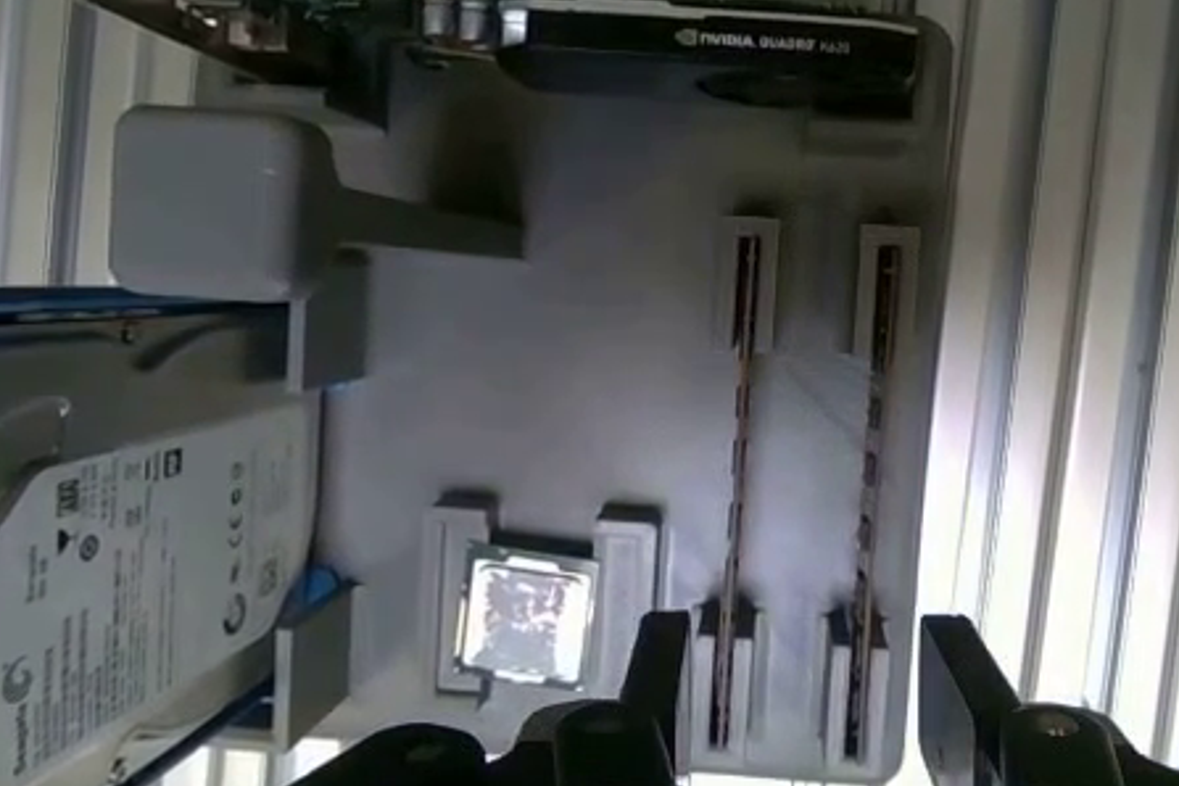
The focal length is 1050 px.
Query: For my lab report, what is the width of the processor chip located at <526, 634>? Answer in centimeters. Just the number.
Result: 3.5
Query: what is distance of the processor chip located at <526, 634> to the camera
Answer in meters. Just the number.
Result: 0.285
